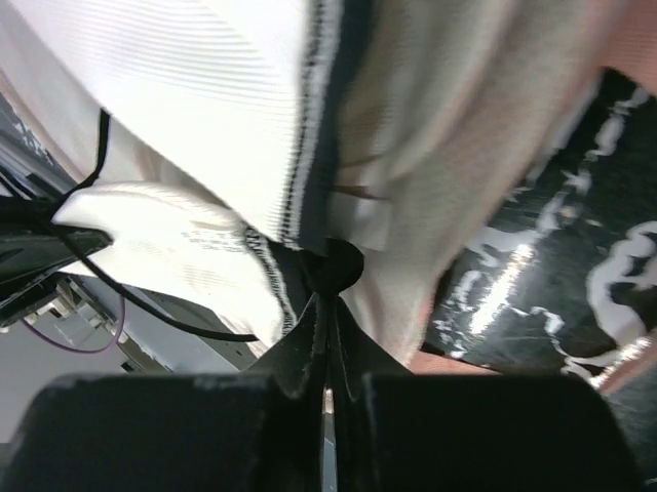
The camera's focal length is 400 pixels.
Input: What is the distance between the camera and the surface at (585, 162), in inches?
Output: I'd estimate 4 inches.
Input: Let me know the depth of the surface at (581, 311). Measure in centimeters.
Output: 13 centimeters.
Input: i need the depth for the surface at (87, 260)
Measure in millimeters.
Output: Close to 196 millimeters.
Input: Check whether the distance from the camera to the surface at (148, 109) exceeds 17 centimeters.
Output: no
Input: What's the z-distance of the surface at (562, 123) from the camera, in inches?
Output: Somewhere near 4 inches.
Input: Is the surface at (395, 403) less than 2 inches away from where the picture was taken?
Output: yes
